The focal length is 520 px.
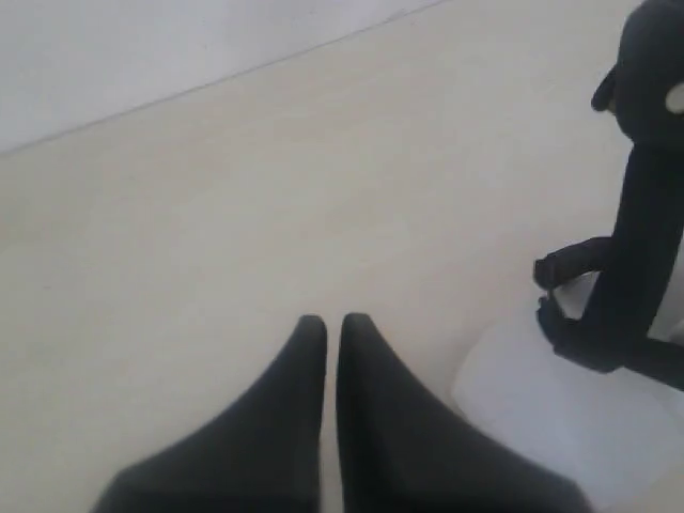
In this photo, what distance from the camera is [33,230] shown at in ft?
1.524

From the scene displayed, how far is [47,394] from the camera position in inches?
15.77

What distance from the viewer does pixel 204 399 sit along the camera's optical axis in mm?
405

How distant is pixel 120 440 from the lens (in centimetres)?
38.8

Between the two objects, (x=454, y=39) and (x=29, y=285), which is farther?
(x=454, y=39)

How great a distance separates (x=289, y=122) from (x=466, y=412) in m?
0.319

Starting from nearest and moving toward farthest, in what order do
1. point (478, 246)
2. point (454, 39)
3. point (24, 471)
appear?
point (24, 471)
point (478, 246)
point (454, 39)

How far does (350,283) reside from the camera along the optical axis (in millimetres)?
457

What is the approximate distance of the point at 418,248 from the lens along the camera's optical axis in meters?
0.477

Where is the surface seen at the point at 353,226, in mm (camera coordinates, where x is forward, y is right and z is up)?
(485, 12, 6)

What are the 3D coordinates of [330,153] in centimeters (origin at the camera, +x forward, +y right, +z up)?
(52.2, -1.0, 7.8)

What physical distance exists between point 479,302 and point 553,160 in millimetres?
177

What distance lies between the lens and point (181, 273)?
1.486 ft

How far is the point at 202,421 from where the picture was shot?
397mm

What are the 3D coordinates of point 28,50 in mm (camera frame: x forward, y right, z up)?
(414, -244, 142)

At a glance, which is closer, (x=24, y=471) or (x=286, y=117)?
(x=24, y=471)

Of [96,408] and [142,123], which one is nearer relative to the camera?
[96,408]

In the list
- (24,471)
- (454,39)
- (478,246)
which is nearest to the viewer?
(24,471)

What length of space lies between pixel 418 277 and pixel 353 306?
0.064 m

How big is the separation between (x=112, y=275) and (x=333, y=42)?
1.121 feet

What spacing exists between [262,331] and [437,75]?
1.106 feet

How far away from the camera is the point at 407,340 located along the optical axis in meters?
0.436

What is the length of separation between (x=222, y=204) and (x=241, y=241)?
42mm
